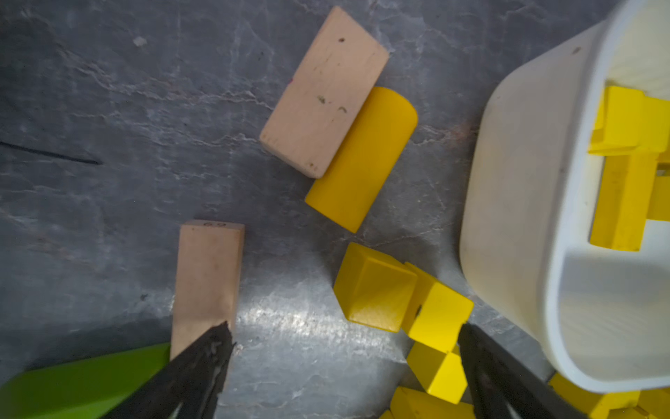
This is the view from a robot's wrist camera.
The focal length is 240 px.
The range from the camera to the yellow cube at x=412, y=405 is 141 millimetres.
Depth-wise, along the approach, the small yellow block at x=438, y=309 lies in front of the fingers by 23 millimetres.
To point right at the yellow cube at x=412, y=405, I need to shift 45 millimetres to the right and 75 millimetres down.
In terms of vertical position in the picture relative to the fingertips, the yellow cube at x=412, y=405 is further down.
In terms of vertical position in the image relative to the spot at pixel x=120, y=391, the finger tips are further up.
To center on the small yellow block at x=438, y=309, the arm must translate right.
